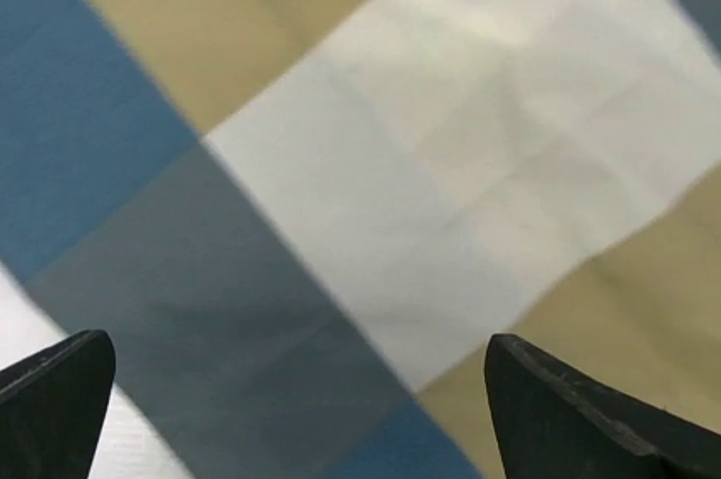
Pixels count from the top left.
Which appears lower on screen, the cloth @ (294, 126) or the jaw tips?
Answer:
the jaw tips
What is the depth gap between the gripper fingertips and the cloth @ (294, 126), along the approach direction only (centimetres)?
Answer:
approximately 12.8 centimetres
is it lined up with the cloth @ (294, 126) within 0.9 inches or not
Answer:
nope
